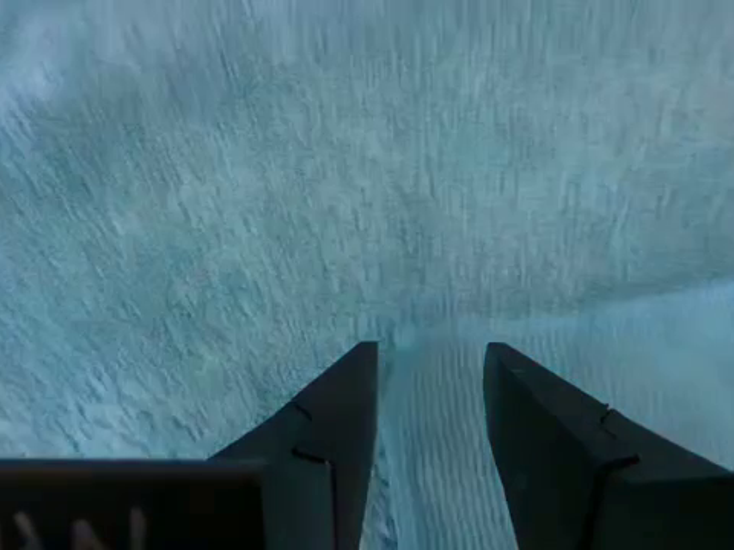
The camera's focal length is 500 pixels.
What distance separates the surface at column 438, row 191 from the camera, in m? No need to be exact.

Roughly 0.13 meters from the viewpoint.

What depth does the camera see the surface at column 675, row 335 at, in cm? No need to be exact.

Close to 12 centimeters.

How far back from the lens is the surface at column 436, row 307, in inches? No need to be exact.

5 inches or so.

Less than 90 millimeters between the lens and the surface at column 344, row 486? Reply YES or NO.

YES

